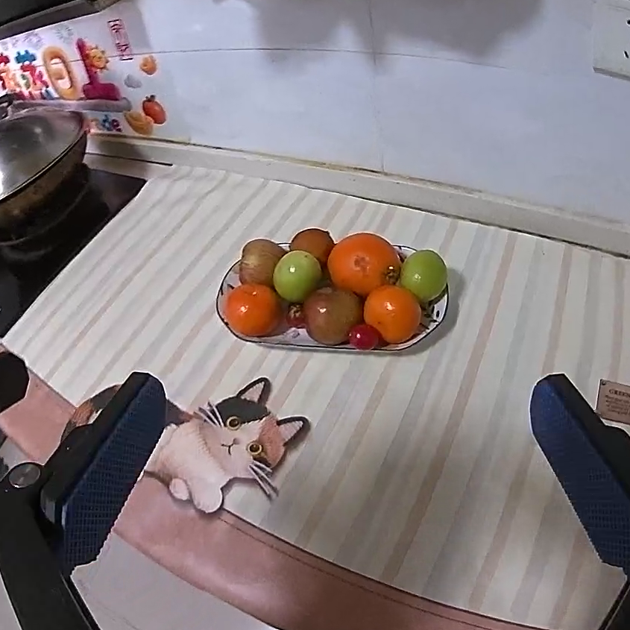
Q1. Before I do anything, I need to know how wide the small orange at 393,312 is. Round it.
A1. 0.06 meters.

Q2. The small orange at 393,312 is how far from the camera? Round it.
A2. 0.47 meters.

